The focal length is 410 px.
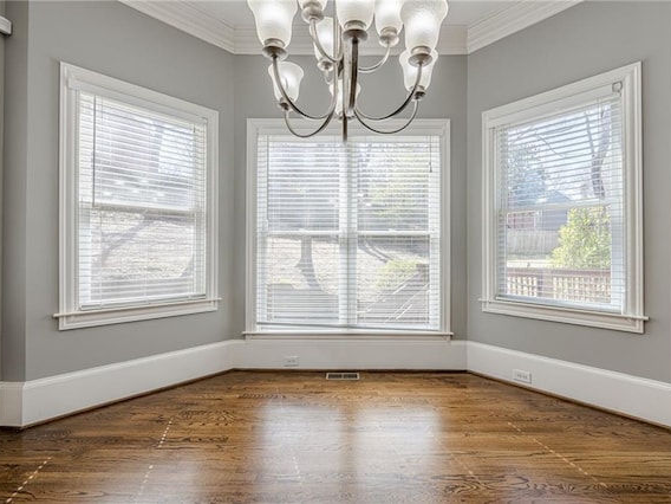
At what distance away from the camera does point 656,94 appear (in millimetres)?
2488

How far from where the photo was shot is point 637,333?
8.43 ft

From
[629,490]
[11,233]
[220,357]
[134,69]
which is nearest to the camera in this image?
[629,490]

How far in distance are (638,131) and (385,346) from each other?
94.3 inches

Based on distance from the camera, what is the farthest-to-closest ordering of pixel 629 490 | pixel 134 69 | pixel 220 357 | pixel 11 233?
1. pixel 220 357
2. pixel 134 69
3. pixel 11 233
4. pixel 629 490

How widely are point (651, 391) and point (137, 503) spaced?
2.90 metres

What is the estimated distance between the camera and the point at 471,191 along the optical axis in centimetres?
351

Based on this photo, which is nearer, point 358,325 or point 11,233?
point 11,233

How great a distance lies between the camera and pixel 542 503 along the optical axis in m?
1.73

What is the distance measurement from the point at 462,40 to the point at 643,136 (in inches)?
66.0

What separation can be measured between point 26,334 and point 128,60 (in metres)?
1.95

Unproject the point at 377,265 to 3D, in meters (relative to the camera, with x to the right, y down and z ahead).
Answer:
(0.37, 0.12, 3.58)

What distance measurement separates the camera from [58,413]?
8.72ft

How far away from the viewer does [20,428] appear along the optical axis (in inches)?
98.7

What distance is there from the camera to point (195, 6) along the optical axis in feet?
10.6

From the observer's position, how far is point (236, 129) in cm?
360

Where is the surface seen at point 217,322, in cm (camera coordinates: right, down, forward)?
(-100, 60, 356)

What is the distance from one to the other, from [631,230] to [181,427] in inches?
121

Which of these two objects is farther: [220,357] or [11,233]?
[220,357]

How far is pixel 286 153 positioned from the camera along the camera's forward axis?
11.8ft

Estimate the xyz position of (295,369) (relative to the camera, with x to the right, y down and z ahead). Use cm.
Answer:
(-34, 103, 360)

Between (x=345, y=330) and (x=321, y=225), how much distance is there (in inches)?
37.0
